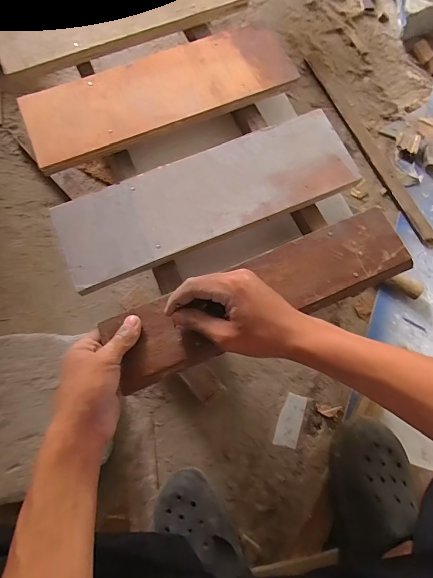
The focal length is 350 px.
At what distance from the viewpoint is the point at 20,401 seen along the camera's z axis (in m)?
0.53

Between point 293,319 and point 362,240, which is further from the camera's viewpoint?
point 362,240

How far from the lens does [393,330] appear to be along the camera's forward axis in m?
0.64

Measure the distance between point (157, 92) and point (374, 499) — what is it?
615mm

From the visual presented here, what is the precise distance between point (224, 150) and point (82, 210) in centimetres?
18.5

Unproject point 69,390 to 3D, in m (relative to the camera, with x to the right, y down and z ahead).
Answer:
(-0.131, 0.091, 0.311)

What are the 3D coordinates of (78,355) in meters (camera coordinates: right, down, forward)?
(-0.138, 0.066, 0.348)

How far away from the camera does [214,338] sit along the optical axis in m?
0.32

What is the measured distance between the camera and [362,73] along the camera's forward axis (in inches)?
30.28

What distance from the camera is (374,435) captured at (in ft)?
1.68

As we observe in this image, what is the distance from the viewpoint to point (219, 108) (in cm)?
45.1

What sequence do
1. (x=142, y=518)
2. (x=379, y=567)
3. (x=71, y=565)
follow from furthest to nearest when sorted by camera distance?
1. (x=142, y=518)
2. (x=379, y=567)
3. (x=71, y=565)

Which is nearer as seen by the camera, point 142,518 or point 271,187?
point 271,187

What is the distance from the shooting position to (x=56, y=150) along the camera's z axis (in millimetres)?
426

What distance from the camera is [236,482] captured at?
57.1 centimetres

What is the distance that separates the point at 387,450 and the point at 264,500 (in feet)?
0.69

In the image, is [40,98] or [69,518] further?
[40,98]

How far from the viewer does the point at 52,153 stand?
42.5 centimetres

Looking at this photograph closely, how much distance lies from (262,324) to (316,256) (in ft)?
0.45

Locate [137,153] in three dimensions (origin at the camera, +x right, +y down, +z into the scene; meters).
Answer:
(-0.110, -0.187, 0.481)

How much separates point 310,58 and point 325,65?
3.6cm

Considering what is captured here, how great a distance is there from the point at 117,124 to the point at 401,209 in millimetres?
554

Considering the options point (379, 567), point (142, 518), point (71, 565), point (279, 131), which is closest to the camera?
point (71, 565)
